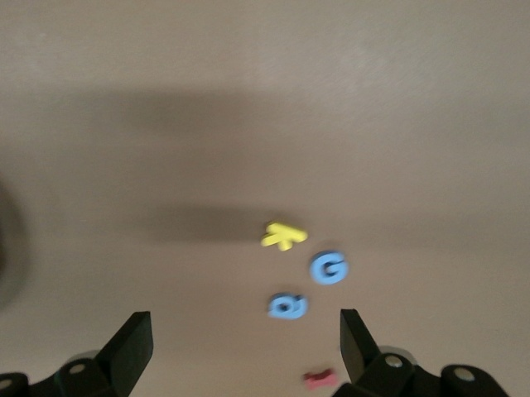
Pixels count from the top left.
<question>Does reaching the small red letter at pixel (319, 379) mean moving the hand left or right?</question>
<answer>The side of the gripper that the small red letter at pixel (319, 379) is on is the right.</answer>
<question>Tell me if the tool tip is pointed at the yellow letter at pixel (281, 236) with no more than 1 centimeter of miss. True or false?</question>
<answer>false</answer>
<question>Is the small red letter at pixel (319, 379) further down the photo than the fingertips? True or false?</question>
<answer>True.</answer>
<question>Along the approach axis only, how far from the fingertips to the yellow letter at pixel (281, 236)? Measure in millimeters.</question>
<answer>Moving straight along its axis, the tool tip reaches the level of the yellow letter at pixel (281, 236) after 119 millimeters.</answer>
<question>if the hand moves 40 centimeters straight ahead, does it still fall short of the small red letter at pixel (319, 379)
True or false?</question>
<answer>false</answer>
